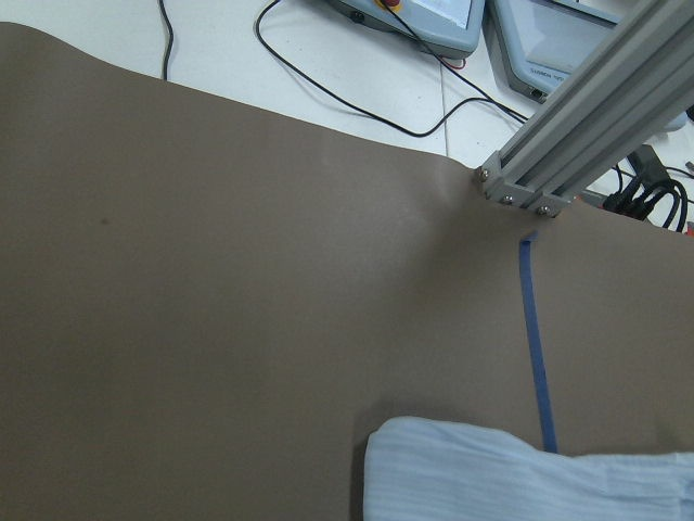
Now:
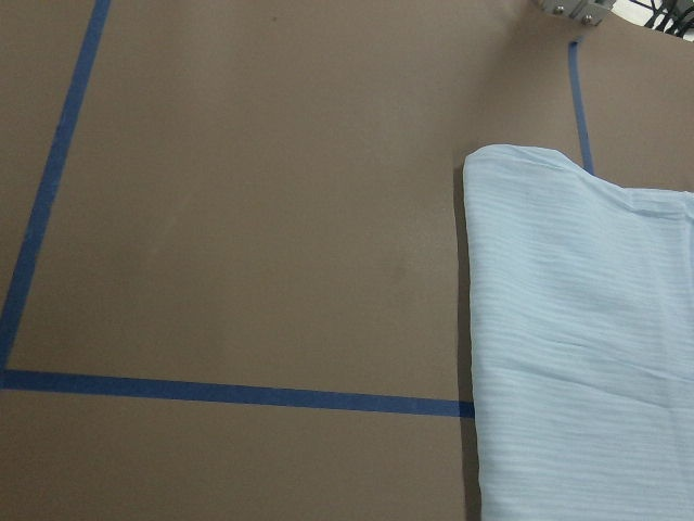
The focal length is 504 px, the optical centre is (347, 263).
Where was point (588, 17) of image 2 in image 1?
[543, 209]
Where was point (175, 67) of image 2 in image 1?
out of view
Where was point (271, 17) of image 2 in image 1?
[98, 219]
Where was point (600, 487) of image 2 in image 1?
out of view
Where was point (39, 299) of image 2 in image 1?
out of view
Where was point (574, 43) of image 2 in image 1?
[526, 242]
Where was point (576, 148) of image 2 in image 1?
[529, 397]
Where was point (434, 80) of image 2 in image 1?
[332, 306]
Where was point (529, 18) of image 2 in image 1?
[471, 209]
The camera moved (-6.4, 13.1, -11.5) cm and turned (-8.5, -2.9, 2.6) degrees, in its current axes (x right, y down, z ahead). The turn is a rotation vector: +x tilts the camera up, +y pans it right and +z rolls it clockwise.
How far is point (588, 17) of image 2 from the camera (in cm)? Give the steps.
In image 1: (543, 209)
Lens distortion: small
With the camera's turn undone = (543, 209) rotated by (8.5, 2.9, -2.6) degrees = (575, 120)
Parallax in y = 120 - 17 = 103 px
Pixels from centre = 120 - 263 = -143 px
Depth = (focal length × move down - pixels from centre × move ahead) / parallax = (504 × 13.1 - (-143) × (-11.5)) / 103 = (6602.4 - 1644.5) / 103 = 4957.9 / 103 = 48.1 cm
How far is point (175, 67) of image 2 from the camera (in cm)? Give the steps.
In image 1: out of view, so can't triangulate
Depth ≈ 35.1 cm
